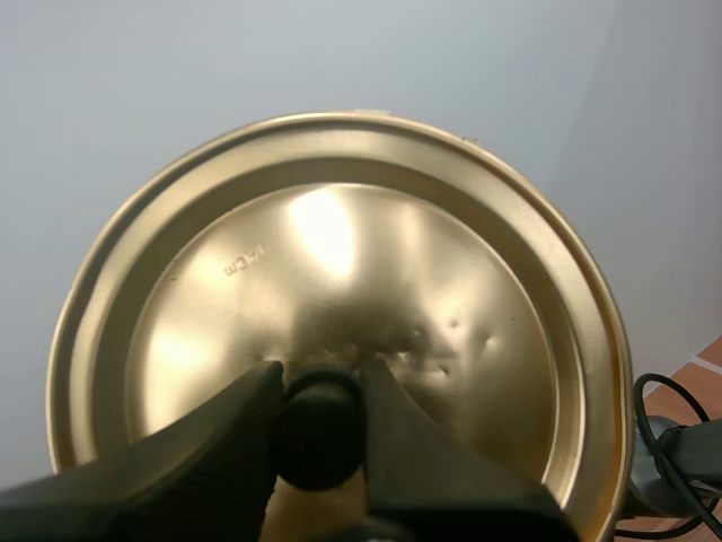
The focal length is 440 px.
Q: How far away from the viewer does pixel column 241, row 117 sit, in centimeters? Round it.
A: 43 centimeters
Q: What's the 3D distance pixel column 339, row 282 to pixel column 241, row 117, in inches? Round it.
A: 14 inches
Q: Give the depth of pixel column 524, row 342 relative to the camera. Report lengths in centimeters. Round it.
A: 13 centimeters
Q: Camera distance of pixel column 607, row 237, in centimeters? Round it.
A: 56 centimeters
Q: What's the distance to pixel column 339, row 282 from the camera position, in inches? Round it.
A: 5 inches
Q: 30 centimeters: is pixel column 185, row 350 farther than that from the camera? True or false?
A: False
